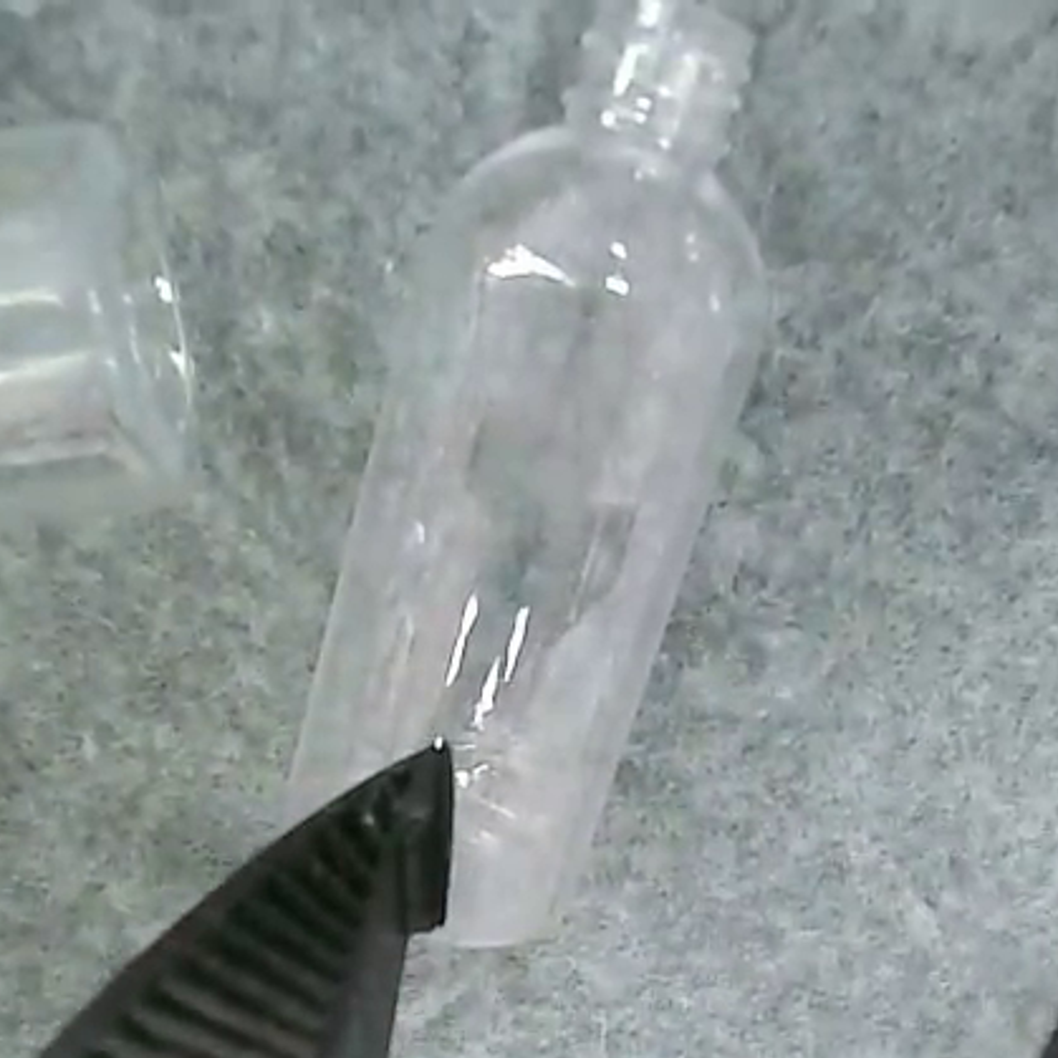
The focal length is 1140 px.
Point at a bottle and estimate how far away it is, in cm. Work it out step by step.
Pixel: (576, 339)
Edges: (385, 407), (702, 516)
Span in the image = √((702 − 385)² + (516 − 407)²) = 335 px
Real span ≈ 5.0 cm
Depth = focal length × real span / span in the image = 1140 × 5.0 / 335 = 17.0 cm
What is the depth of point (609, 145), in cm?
15.3
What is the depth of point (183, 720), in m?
0.169
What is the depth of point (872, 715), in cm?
18.7
